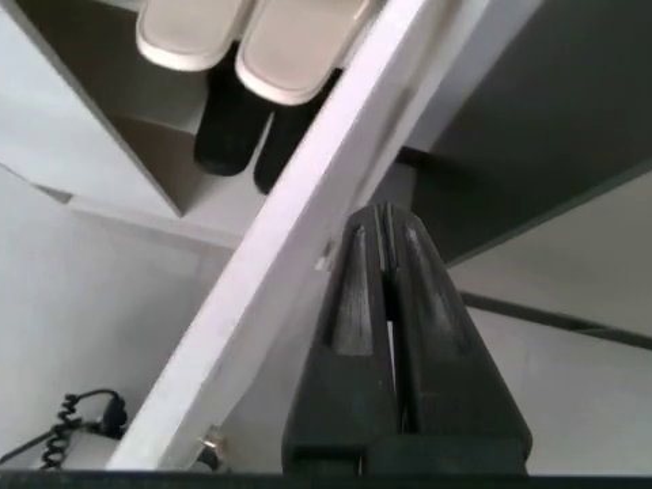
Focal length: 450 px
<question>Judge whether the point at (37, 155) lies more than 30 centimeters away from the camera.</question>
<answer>yes</answer>
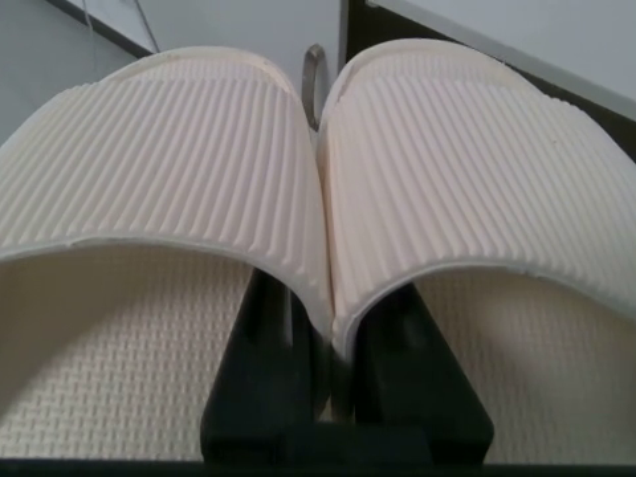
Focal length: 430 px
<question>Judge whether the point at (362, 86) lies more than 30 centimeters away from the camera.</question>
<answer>no</answer>
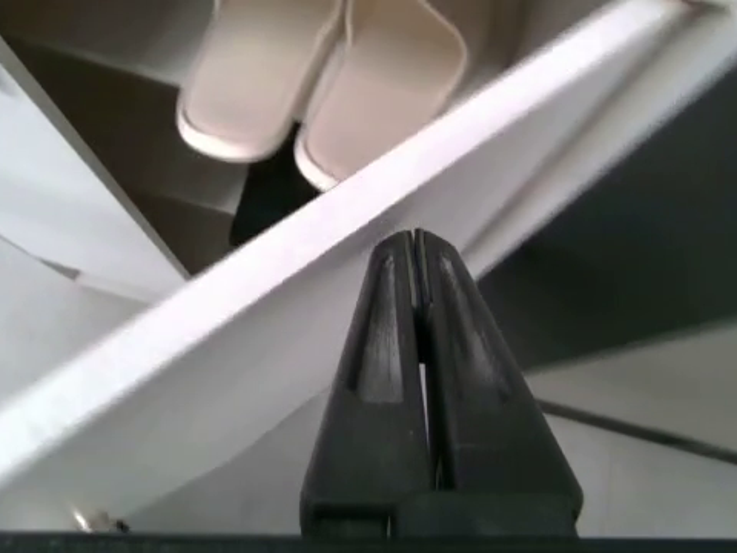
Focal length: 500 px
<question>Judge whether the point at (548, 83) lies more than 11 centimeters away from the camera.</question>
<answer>yes</answer>
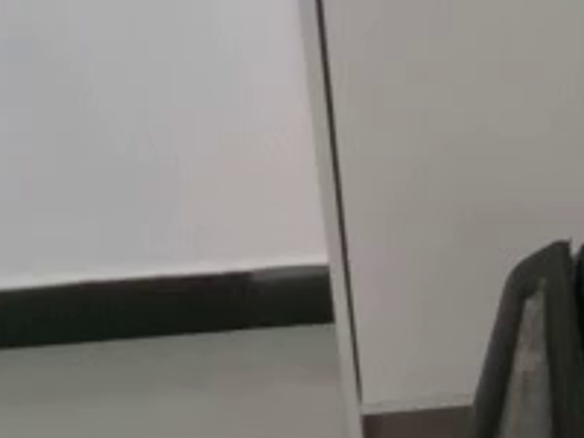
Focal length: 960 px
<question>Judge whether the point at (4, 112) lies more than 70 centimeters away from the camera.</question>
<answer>yes</answer>
